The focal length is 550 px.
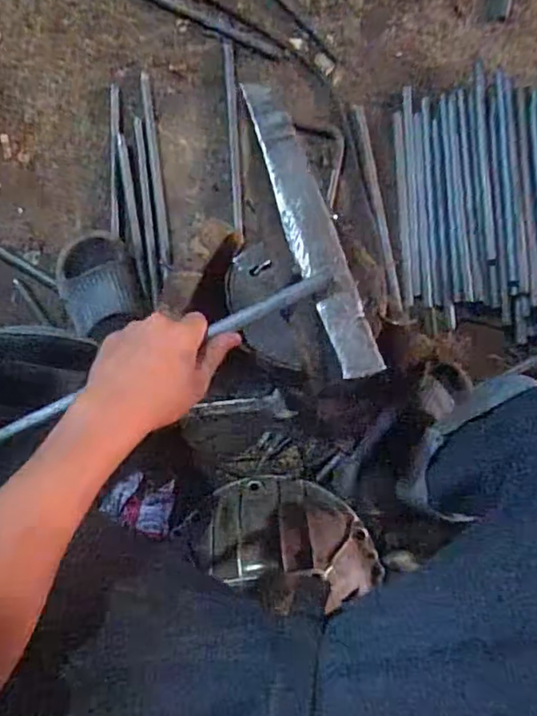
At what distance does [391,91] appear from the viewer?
0.878 meters

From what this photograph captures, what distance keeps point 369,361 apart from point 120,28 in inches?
28.70

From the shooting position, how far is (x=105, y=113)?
864 mm

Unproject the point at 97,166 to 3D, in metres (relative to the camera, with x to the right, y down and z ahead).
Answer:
(-0.265, -0.297, 0.854)

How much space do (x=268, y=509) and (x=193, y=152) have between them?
55.5cm

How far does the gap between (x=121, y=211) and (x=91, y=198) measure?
0.185 ft

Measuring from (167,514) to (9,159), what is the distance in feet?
1.969

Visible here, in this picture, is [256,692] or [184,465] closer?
[256,692]

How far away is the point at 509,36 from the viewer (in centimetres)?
90.2

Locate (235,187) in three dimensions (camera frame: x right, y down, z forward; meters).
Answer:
(-0.052, -0.265, 0.855)

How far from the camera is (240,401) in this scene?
85.1 cm

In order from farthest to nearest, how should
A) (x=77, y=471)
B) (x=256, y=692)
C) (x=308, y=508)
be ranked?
(x=308, y=508) > (x=256, y=692) > (x=77, y=471)

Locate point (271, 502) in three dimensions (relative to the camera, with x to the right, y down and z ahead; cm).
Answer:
(0.4, 19.7, 75.3)

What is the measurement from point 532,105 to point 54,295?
797mm

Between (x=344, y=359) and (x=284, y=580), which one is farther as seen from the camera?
(x=284, y=580)

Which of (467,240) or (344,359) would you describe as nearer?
(344,359)

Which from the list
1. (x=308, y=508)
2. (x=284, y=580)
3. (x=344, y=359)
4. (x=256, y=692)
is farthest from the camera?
(x=308, y=508)

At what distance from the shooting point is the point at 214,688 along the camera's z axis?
1.992 ft

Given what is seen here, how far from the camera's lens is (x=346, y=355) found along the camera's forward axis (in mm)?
489

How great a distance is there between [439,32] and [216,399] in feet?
2.315

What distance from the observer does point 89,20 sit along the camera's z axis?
0.872 meters

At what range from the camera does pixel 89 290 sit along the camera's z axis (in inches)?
30.81

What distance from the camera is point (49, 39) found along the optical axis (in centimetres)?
86.7
